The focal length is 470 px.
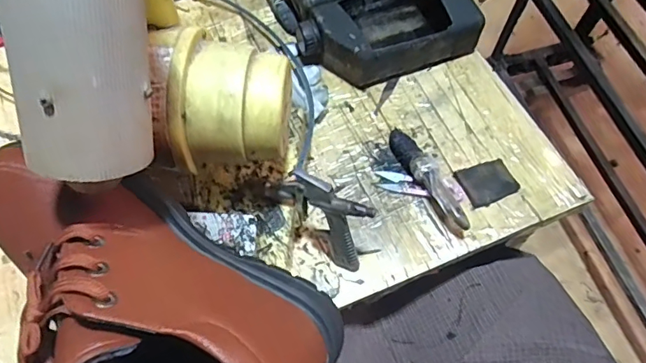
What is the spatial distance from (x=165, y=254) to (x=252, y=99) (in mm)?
135

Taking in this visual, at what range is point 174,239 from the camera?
32.3 cm

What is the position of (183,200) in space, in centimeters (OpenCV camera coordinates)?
(-13.3, 1.9, 45.4)

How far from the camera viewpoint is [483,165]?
0.553 metres

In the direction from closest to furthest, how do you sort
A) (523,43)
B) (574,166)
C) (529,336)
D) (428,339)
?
(529,336), (428,339), (574,166), (523,43)

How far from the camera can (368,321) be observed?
590 mm

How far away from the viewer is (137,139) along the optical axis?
0.830 ft

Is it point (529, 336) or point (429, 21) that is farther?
point (429, 21)

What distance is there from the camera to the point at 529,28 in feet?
4.229

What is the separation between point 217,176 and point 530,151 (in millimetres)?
371

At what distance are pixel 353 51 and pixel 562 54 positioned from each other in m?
0.790

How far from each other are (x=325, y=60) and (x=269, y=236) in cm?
27.4

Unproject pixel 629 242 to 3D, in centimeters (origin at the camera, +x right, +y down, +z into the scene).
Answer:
(66.9, 13.3, 103.5)

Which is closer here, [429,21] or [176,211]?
[176,211]

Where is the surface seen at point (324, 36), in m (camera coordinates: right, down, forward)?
(0.002, -0.180, 0.591)

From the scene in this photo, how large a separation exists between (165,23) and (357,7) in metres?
0.338

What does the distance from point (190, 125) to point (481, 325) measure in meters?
0.377

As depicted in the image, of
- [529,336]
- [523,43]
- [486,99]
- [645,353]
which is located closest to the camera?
[529,336]

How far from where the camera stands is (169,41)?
0.362 meters

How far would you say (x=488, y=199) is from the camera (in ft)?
1.763

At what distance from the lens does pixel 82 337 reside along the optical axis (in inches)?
8.94

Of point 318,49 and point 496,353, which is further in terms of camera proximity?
point 318,49

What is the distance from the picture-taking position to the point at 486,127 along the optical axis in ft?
1.942
